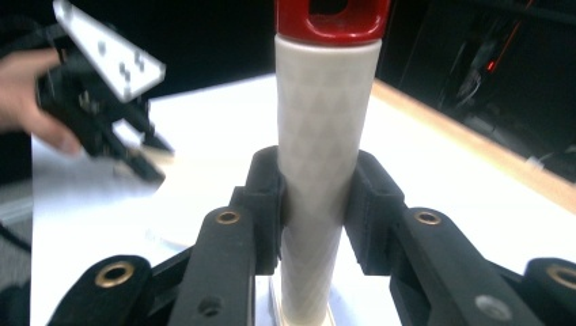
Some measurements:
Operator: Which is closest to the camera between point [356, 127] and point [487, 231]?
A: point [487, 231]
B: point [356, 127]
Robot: B
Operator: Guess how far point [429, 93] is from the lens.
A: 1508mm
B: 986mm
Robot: A
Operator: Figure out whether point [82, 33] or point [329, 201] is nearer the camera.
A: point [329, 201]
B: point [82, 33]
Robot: A
